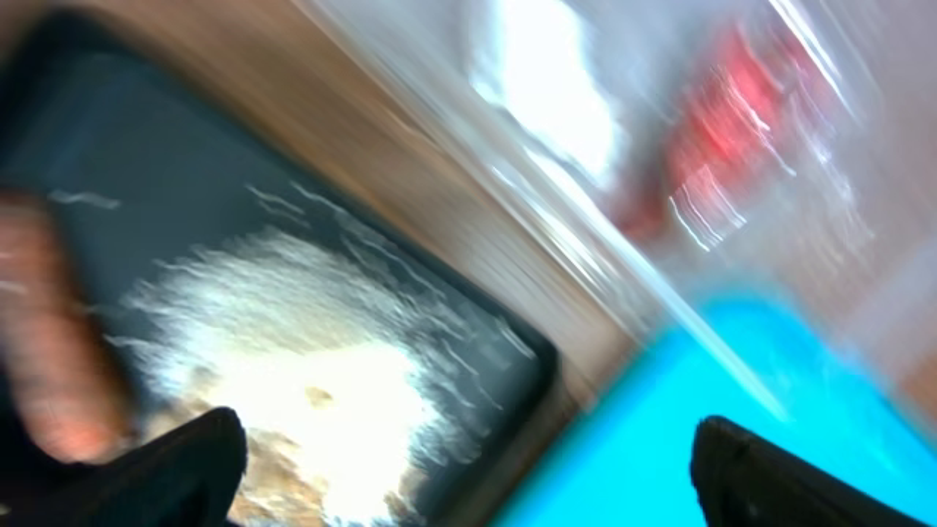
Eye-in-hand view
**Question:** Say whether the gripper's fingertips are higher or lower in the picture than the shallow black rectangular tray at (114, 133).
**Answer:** The gripper's fingertips are lower in the picture.

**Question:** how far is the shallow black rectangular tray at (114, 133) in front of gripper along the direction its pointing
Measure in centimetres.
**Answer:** Around 14.7 centimetres forward.

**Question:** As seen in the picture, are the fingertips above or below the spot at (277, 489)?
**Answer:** The fingertips appear above the spot at (277, 489) in the picture.

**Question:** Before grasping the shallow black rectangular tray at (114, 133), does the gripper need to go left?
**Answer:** yes

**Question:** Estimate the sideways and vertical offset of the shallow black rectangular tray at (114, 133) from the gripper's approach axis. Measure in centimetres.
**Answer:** Move 16.1 centimetres left and 3.1 centimetres up.

